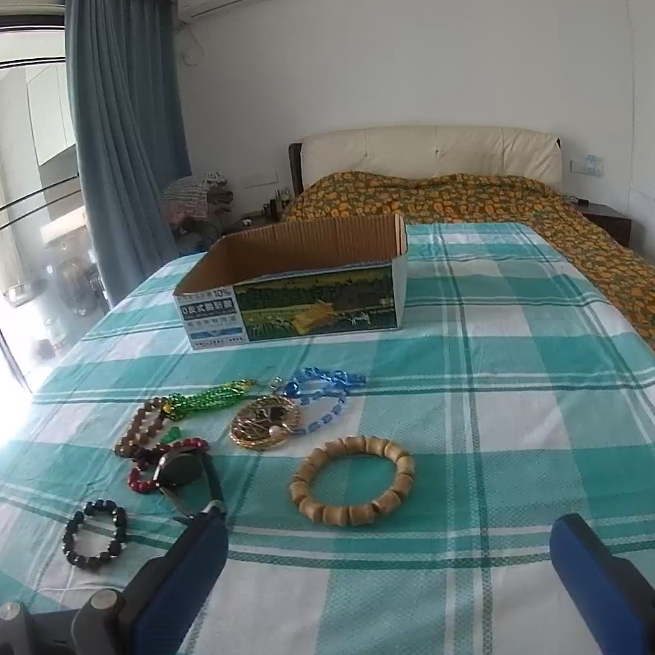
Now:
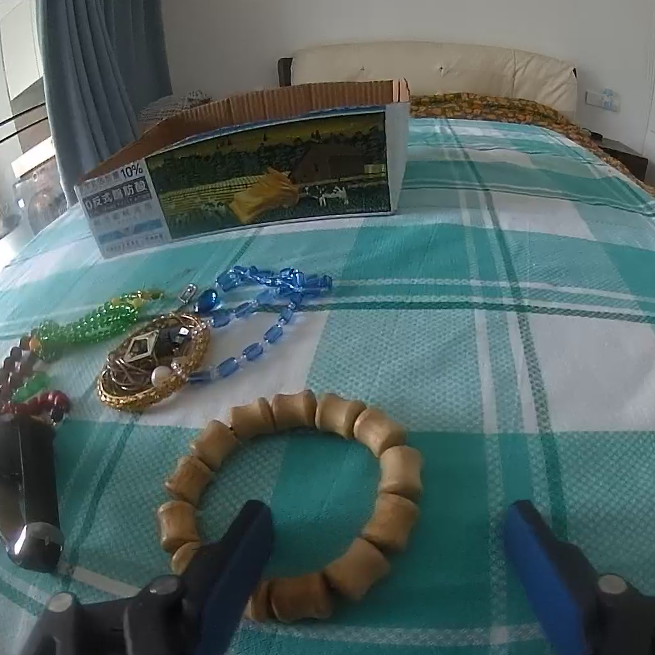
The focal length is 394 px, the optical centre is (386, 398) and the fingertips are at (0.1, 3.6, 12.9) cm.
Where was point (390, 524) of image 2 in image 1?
[401, 485]
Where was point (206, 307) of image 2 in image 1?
[291, 393]
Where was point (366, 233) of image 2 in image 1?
[383, 344]
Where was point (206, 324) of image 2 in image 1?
[297, 403]
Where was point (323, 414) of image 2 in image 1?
[370, 445]
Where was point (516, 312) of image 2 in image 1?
[468, 392]
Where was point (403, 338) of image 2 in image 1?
[406, 410]
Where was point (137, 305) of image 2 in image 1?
[244, 389]
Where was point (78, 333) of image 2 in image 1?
[201, 404]
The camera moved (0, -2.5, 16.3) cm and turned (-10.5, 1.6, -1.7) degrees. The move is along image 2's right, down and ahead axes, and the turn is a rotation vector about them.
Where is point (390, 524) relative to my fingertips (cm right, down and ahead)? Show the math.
Same point in image 1: (401, 485)
Lens distortion: small
Without the rotation = (401, 485) rotated by (10.5, -1.6, 1.7) degrees = (388, 412)
Disparity in y = 412 - 524 = -112 px
Pixels from centre = 412 - 398 = 14 px
Depth = (focal length × move down - pixels from centre × move ahead) / disparity = (394 × (-2.5) - 14 × 16.3) / (-112) = (-985 - 228.2) / (-112) = -1213.2 / (-112) = 10.8 cm
Right of the camera = (x - centre x) × depth / focal length = (390 - 386) × 10.8 / 394 = 0.1 cm
Down from the camera = (y - centre y) × depth / focal length = (524 - 398) × 10.8 / 394 = 3.5 cm
Offset = (right, down, depth) - fingertips = (0.1, 3.5, 10.8) - (0.1, 3.6, 12.9) = (0.0, -0.1, -2.1) cm
Would the fingertips close on that exact spot? yes
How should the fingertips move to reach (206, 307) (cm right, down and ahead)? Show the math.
Same point in image 1: (291, 393)
Lens distortion: too large to triangulate
Depth ≈ 20.2 cm
Right of the camera ≈ -10.2 cm
Down from the camera ≈ -5.1 cm
Offset = (right, down, depth) - fingertips = (-10.2, -5.1, 20.2) - (0.1, 3.6, 12.9) = (-10.3, -8.7, 7.3) cm
Would the fingertips close on that exact spot? no
